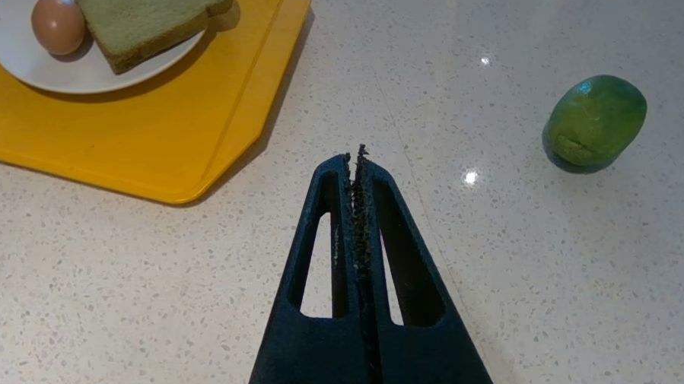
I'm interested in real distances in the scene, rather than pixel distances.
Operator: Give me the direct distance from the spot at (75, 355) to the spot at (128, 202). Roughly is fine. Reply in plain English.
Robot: Looks like 4 in.
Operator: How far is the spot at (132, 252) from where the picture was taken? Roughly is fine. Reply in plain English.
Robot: Looks like 13 in.
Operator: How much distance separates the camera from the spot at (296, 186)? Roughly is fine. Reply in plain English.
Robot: 14 in.
